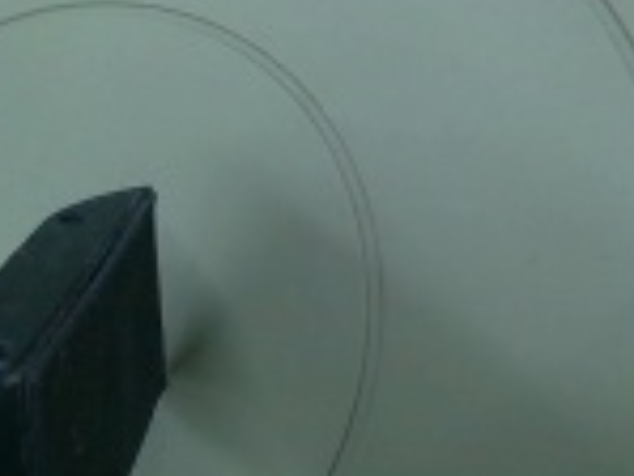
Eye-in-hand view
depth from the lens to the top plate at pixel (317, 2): 101 millimetres
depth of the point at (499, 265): 90 millimetres
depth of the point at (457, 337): 90 millimetres
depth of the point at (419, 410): 90 millimetres
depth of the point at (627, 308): 86 millimetres
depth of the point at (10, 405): 65 millimetres
